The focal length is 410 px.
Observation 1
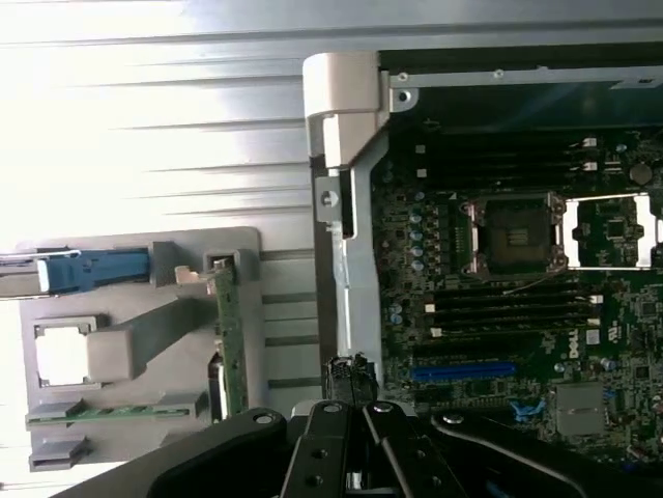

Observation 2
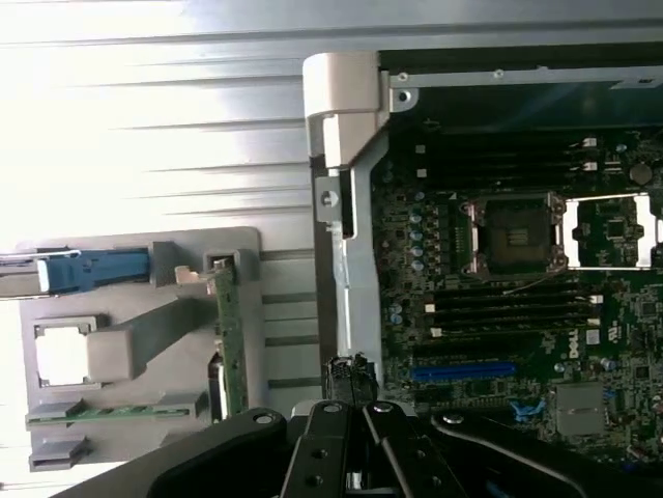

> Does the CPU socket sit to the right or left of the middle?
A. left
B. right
B.
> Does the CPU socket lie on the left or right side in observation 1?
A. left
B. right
B.
